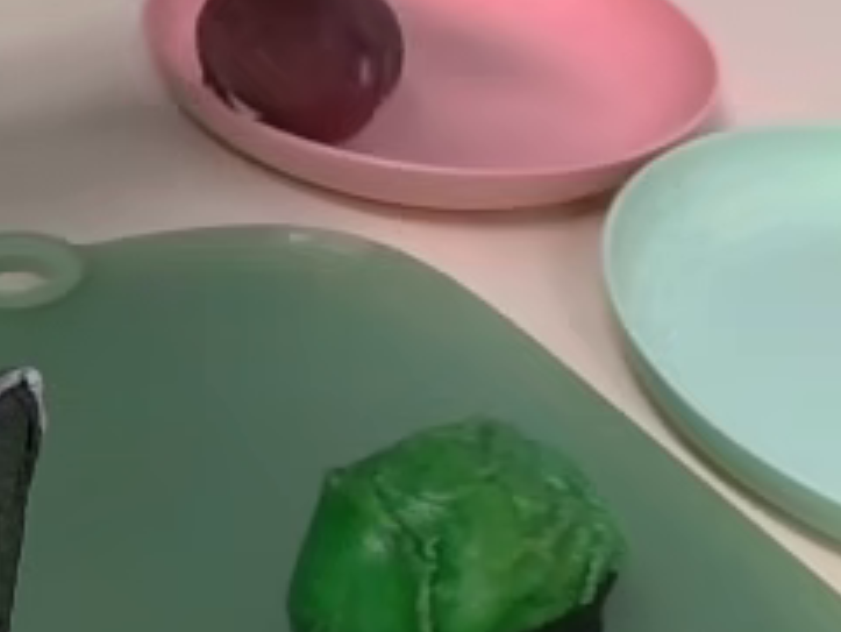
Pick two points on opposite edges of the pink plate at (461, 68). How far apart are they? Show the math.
Actual size ≈ 19.1 cm
Edges: (143, 16), (711, 110)
Size in the image = √((711 - 143)² + (110 - 16)²) = 576 px
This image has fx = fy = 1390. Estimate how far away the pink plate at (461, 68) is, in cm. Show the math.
Depth = focal length · actual size / size in the image = 1390 · 19.1 / 576 = 46.1 cm
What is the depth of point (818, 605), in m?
0.296
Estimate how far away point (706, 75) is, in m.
0.468
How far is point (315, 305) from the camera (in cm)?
36.3
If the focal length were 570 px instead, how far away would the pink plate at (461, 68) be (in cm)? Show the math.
Depth = focal length · actual size / size in the image = 570 · 19.1 / 576 = 18.9 cm
